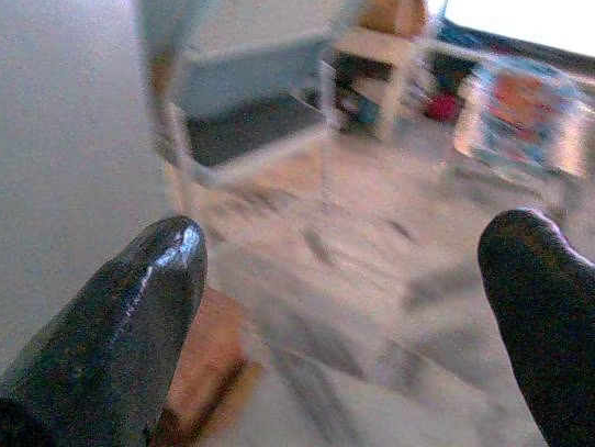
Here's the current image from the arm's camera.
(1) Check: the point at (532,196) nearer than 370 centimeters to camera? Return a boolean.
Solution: true
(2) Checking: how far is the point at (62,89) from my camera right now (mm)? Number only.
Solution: 434
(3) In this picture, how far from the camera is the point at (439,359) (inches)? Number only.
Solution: 39.2
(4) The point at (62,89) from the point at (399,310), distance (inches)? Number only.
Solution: 35.0
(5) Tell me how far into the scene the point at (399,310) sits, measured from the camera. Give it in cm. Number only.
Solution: 109.7
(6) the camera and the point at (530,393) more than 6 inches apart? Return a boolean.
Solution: false
